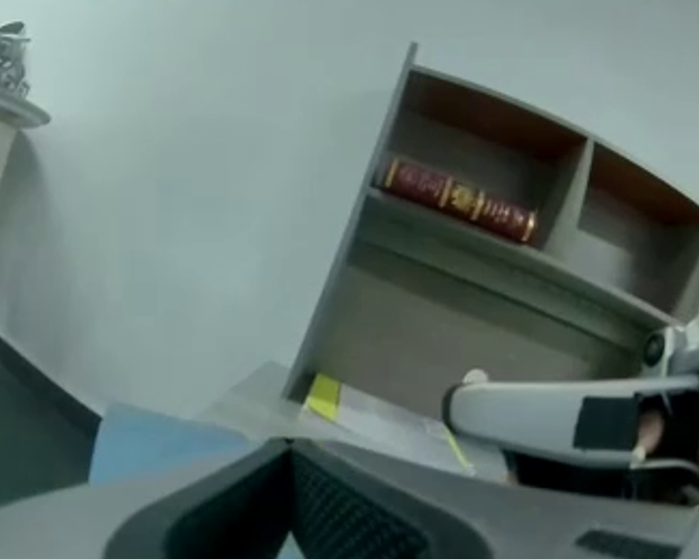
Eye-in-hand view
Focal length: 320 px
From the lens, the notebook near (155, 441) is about 240 millimetres away.
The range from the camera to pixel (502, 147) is 571 millimetres.
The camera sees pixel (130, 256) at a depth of 624 millimetres.
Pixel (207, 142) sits 614 millimetres from the camera.
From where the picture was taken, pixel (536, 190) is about 568 millimetres away.
